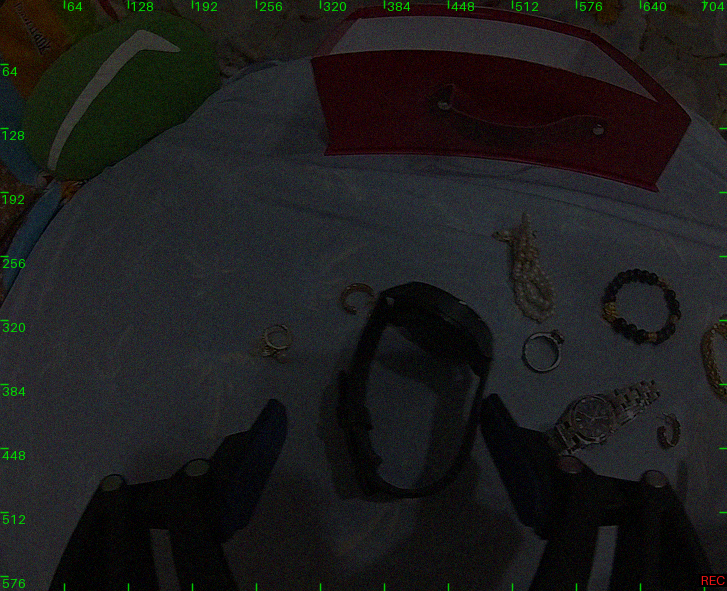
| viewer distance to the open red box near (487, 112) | 20.8 centimeters |
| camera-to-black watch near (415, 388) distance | 14.0 centimeters |
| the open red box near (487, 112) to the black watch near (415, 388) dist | 20.6 centimeters |
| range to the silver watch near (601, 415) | 11.3 centimeters |
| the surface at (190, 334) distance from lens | 16.9 centimeters |
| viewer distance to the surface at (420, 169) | 23.9 centimeters |
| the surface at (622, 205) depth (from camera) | 20.1 centimeters |
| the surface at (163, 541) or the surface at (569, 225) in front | the surface at (163, 541) |
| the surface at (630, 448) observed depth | 10.5 centimeters |
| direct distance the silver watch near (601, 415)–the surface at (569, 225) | 13.4 centimeters |
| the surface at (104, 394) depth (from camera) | 15.0 centimeters |
